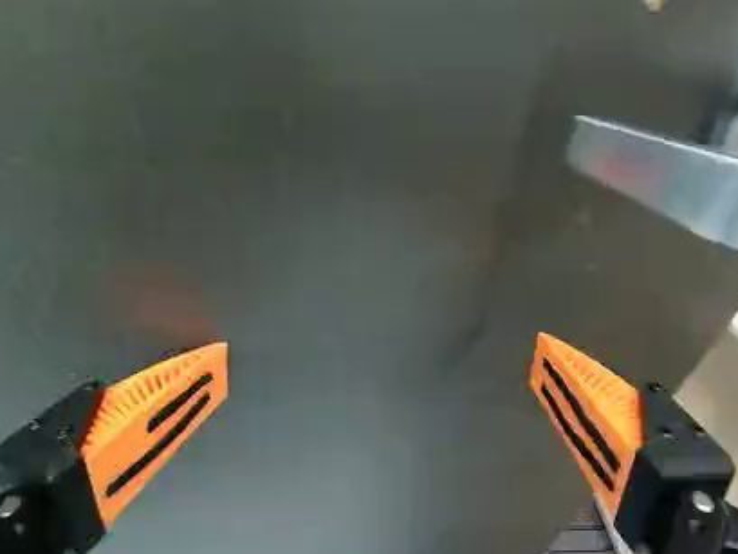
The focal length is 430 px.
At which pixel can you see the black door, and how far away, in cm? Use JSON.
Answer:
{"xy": [311, 123], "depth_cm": 12.2}

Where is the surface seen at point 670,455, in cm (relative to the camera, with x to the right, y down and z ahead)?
(7.8, 4.6, 11.5)

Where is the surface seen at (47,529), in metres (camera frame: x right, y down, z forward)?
(-0.073, 0.057, 0.099)

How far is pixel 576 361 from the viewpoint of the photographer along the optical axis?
0.16 meters

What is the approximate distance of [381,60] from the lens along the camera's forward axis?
0.12m

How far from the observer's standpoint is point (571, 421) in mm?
156

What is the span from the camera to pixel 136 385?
0.464 feet

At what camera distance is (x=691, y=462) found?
11.5 cm

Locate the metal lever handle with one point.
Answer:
(724,190)

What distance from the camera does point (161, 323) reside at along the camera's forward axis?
0.15 meters

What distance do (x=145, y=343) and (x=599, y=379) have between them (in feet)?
0.51

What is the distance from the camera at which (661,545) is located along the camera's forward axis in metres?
0.10

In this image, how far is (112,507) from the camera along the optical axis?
0.13m
